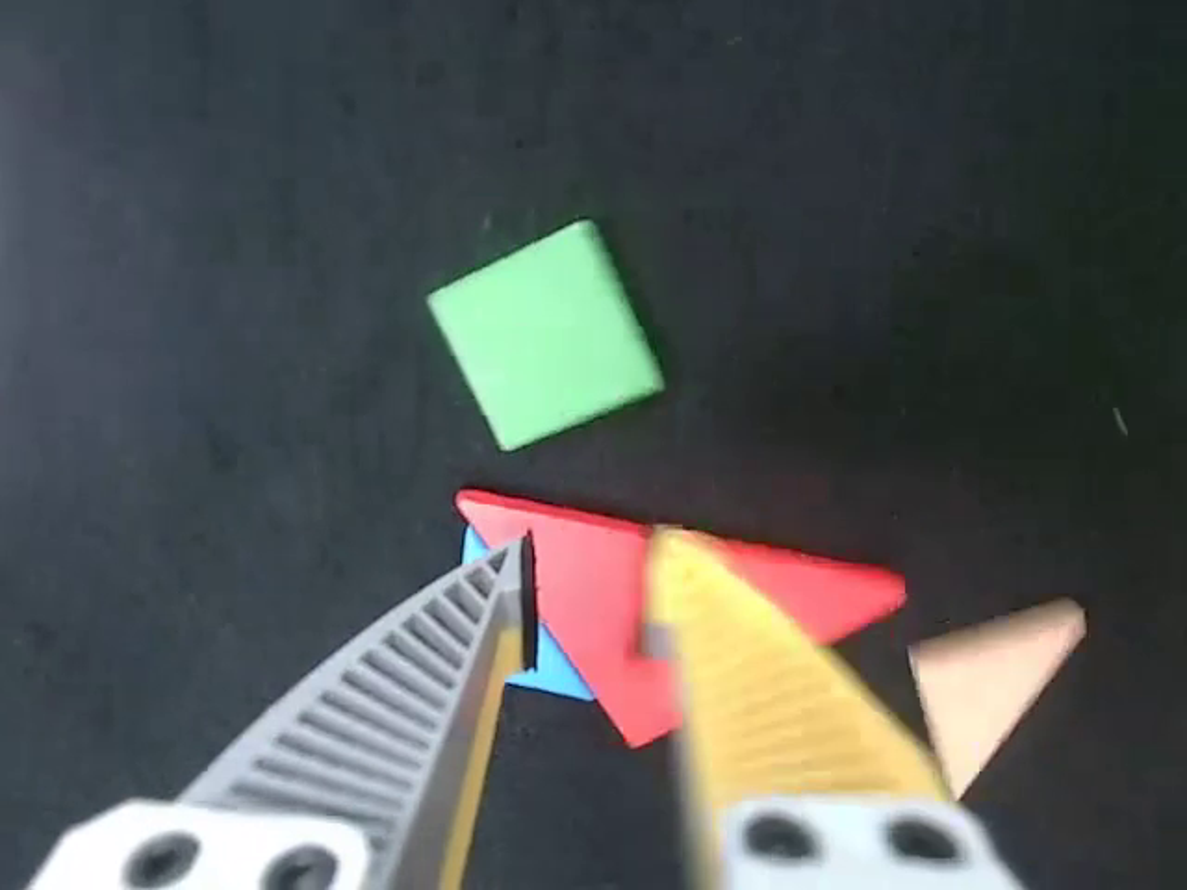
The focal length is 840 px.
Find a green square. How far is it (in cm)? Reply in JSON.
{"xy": [542, 334], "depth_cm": 16.8}
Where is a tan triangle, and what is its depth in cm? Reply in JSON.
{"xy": [993, 670], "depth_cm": 18.3}
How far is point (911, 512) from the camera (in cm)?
17.7
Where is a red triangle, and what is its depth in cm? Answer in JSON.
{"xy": [816, 590], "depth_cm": 17.7}
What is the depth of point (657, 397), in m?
0.18
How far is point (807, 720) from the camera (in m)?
0.09
